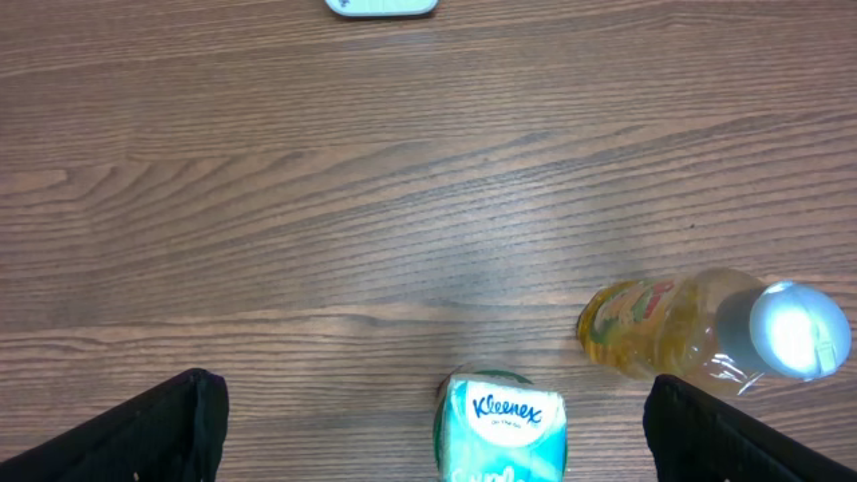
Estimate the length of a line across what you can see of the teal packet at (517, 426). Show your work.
Real span ≈ 5.7 cm
Edge pixels: (435, 426), (565, 426)
Apparent span = 565 − 435 = 130 px
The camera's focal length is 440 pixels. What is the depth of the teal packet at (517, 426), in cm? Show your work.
Depth = focal length × real span / apparent span = 440 × 5.7 / 130 = 19.3 cm
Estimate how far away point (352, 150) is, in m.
0.329
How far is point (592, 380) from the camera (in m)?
0.293
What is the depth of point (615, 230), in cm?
31.1
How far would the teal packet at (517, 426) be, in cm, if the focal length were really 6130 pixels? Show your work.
Depth = focal length × real span / apparent span = 6130 × 5.7 / 130 = 268.8 cm
